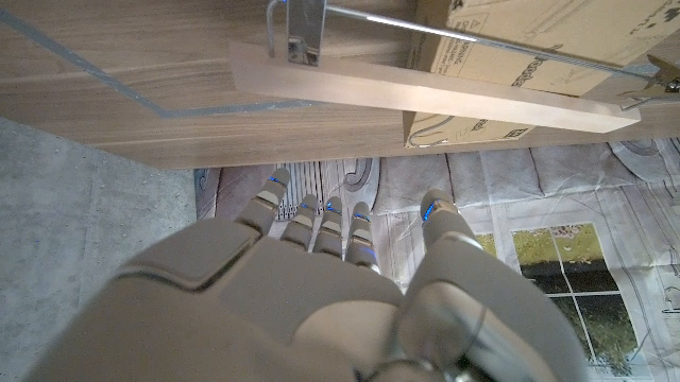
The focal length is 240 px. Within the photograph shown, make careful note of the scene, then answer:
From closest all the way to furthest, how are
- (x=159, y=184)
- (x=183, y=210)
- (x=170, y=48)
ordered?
(x=170, y=48), (x=159, y=184), (x=183, y=210)

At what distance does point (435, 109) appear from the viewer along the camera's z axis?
18.6 cm

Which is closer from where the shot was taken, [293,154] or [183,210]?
[293,154]

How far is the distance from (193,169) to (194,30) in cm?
50.2

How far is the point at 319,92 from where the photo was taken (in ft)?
0.518

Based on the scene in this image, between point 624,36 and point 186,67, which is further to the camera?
point 186,67

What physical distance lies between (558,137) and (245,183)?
712 millimetres

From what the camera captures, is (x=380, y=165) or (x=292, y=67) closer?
(x=292, y=67)

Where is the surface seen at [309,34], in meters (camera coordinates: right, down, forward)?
(-0.018, -0.080, 0.124)

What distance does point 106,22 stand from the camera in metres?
0.199

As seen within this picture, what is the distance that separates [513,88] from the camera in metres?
0.186

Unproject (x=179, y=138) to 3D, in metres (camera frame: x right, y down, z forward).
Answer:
(-0.297, -0.101, 0.424)

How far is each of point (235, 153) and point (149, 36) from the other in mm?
300

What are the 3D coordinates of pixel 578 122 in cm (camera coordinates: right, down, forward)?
(21.5, -6.5, 21.7)

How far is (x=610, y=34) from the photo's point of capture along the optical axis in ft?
0.475

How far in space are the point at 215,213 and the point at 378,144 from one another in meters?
0.429

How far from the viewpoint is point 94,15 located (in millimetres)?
192

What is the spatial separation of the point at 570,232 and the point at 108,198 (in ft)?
3.113

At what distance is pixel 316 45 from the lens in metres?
0.128

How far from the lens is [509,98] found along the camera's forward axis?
0.180 meters

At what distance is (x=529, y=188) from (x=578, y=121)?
375 millimetres

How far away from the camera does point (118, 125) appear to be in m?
0.370

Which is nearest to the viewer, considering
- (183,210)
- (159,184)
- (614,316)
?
(614,316)
